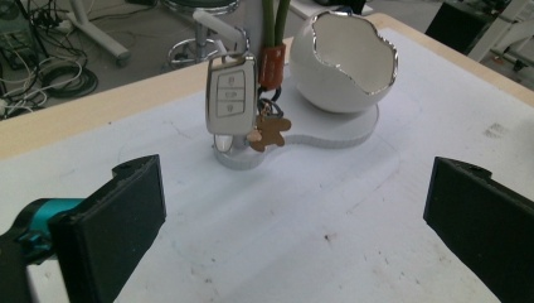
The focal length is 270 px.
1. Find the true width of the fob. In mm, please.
39 mm.
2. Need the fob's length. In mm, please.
59 mm.
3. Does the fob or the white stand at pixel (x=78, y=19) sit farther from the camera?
The white stand.
